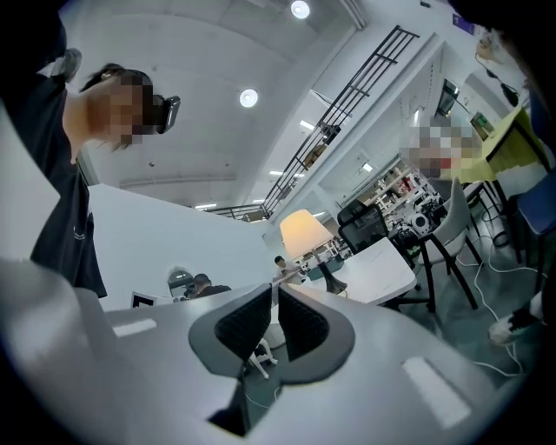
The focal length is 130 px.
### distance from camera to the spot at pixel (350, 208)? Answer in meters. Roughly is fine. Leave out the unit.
1.3

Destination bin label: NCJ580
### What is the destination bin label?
The destination bin label is NCJ580.

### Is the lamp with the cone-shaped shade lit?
Yes, its shade is glowing with a warm light.

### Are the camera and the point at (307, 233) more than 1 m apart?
no

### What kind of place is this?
It is a large indoor workspace with white walls, a high ceiling and an upper level with a railing.

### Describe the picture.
A tilted wide-angle view shows a dark gripper over a white surface, with a glowing lamp, chairs, people and a railed upper level in a large white room.

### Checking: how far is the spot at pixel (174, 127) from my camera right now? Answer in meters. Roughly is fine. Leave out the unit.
3.1

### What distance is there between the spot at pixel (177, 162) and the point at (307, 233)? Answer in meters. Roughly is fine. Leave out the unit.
5.9

